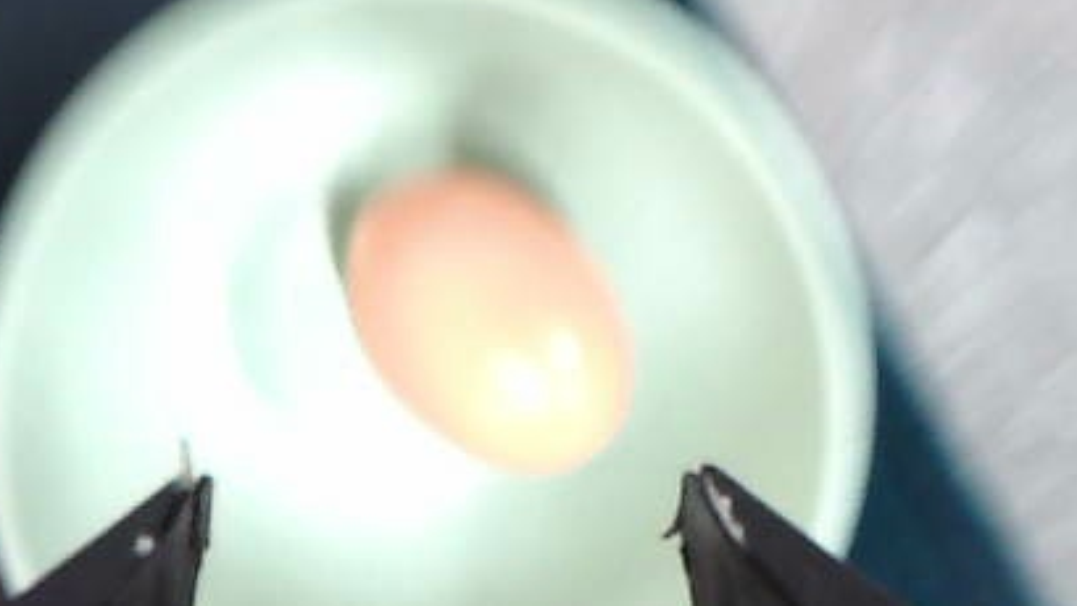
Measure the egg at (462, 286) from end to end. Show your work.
Real span ≈ 6.7 cm
Edge pixels: (385, 190), (594, 451)
Span in the image = sqrt((594 - 385)^2 + (451 - 190)^2) = 334 px
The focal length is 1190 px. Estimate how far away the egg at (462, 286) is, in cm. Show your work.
Distance = focal length * real span / span in the image = 1190 * 6.7 / 334 = 23.9 cm
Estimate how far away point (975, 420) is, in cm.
26.8
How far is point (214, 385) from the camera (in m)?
0.240
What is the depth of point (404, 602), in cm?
24.1
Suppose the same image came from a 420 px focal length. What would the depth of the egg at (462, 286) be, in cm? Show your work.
Distance = focal length * real span / span in the image = 420 * 6.7 / 334 = 8.4 cm
